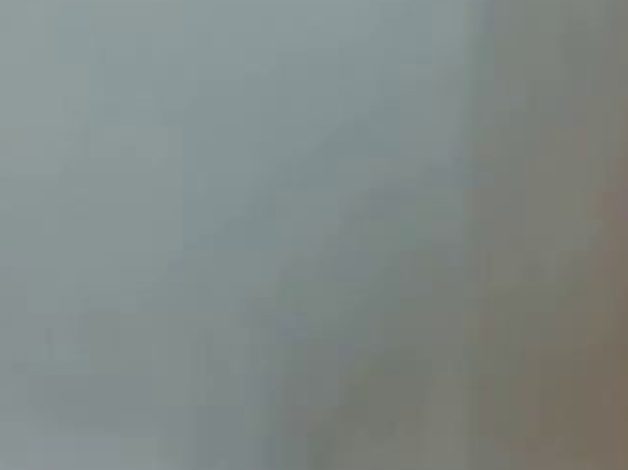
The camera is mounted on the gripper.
Let me know the depth of the spot at (x=162, y=92). [inches] Answer in a sentence.
Answer: The depth is 7.6 in.
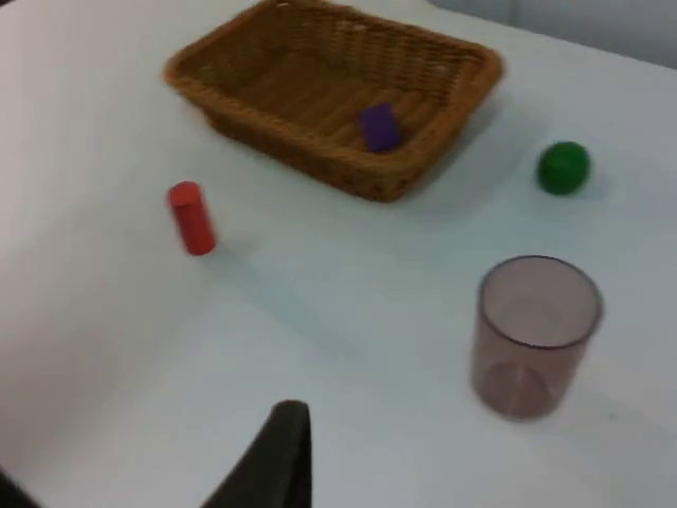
Let me know the depth of the basket at (x=318, y=159). [inches] Answer in a sentence.
Answer: The depth is 22.4 in.
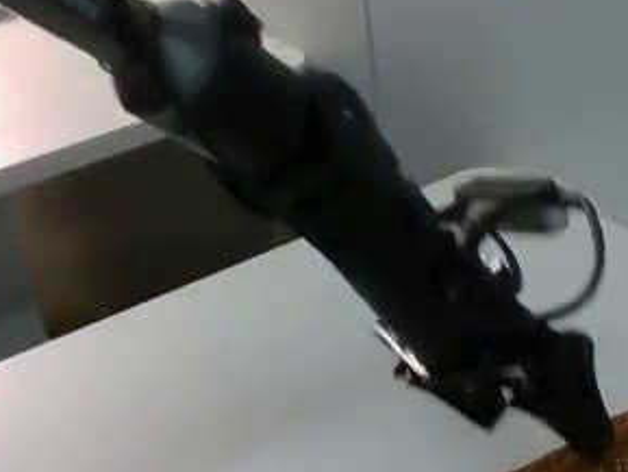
Let me know the depth of the spot at (x=172, y=377). [inches] Answer in a sentence.
Answer: The depth is 37.7 in.
